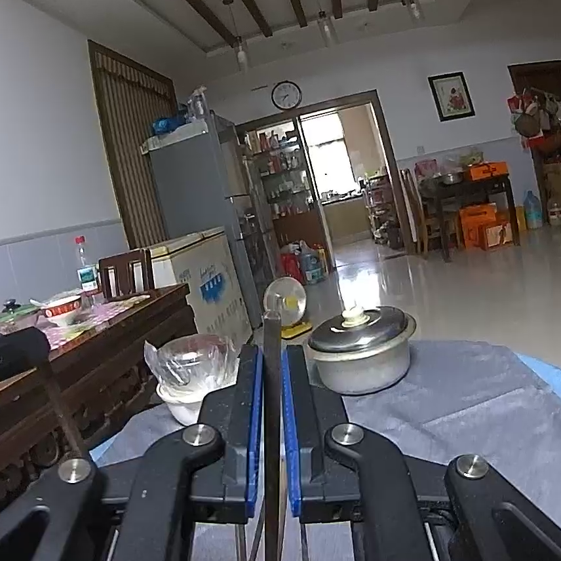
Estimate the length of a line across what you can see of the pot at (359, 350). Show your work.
True size ≈ 15.8 cm
Edges: (360, 308), (362, 394)
Apparent size = √((362 − 360)² + (394 − 308)²) = 86 px
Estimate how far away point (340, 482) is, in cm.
7.2
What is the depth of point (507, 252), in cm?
347.9
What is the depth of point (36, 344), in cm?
16.5
